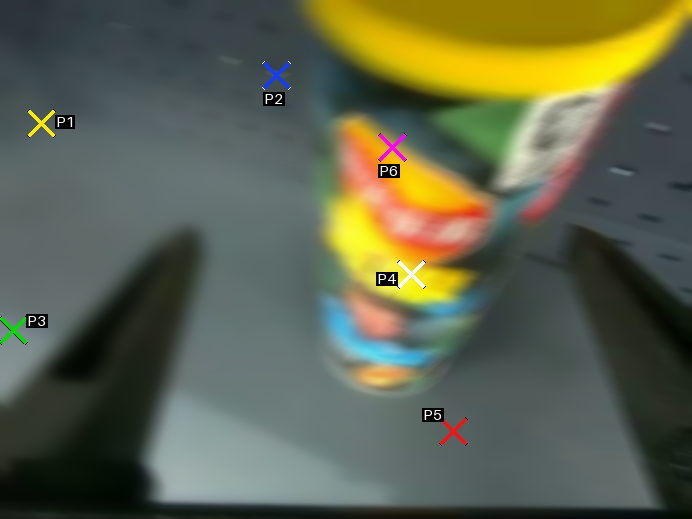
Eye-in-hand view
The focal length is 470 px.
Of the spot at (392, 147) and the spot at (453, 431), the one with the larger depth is the spot at (453, 431).
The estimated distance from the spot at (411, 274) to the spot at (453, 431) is 14 cm.
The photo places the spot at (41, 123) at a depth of 34 cm.
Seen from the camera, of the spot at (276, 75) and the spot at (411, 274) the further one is the spot at (276, 75).
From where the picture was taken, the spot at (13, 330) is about 26 cm away.
